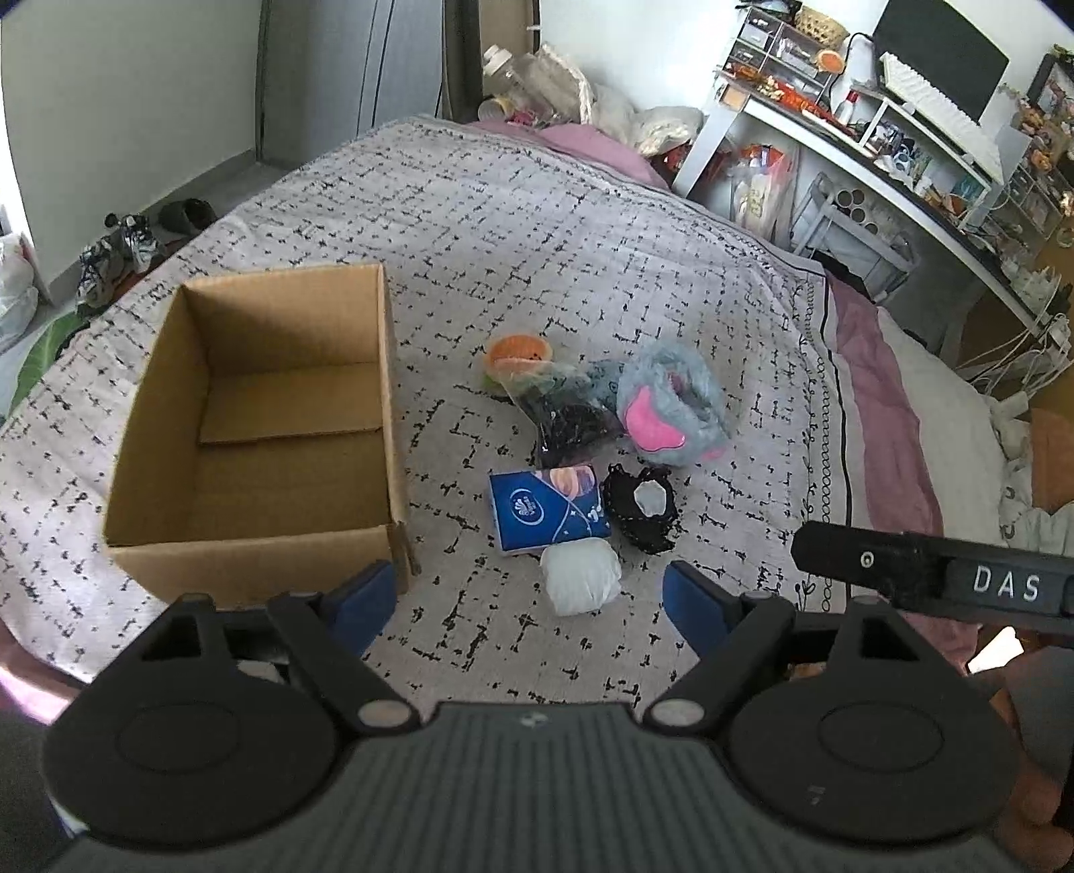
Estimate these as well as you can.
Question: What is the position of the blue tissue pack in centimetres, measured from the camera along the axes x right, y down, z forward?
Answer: (0.5, 3.7, 30.6)

